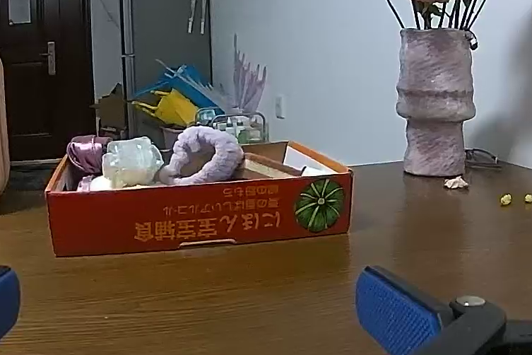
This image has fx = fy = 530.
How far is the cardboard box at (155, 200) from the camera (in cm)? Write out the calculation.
Real size ≈ 31.6 cm
Opposite edges: (47, 208), (351, 187)
Size in the image = √((351 - 47)² + (208 - 187)²) = 305 px
Depth = focal length · real size / size in the image = 530 · 31.6 / 305 = 54.9 cm
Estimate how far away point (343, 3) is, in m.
1.53
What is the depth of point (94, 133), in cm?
496.1
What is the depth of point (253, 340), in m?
0.35
